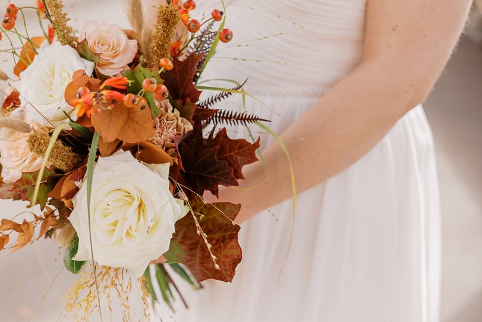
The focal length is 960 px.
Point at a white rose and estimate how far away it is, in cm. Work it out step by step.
Location: (126, 213)
Opposite edges: (109, 265), (142, 163)
Size in pixels = √((142 - 109)² + (265 - 163)²) = 107 px
True size ≈ 9.5 cm
Depth = focal length · true size / size in pixels = 960 · 9.5 / 107 = 85.2 cm
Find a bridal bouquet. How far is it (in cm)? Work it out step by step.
Location: (107, 139)
Opposite edges: (7, 8), (216, 278)
Size in pixels = √((216 - 7)² + (278 - 8)²) = 341 px
True size ≈ 31.8 cm
Depth = focal length · true size / size in pixels = 960 · 31.8 / 341 = 89.5 cm
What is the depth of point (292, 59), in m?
1.114
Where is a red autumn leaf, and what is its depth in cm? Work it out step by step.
Location: (215, 237)
Opposite edges: (203, 280), (211, 204)
Size in pixels = √((211 - 203)² + (280 - 204)²) = 76 px
True size ≈ 7.4 cm
Depth = focal length · true size / size in pixels = 960 · 7.4 / 76 = 93.5 cm
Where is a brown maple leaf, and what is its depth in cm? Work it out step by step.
Location: (203, 165)
Opposite edges: (186, 135), (217, 194)
Size in pixels = √((217 - 186)² + (194 - 135)²) = 67 px
True size ≈ 6.6 cm
Depth = focal length · true size / size in pixels = 960 · 6.6 / 67 = 94.6 cm
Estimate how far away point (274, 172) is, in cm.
100.8
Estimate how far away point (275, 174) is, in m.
1.007
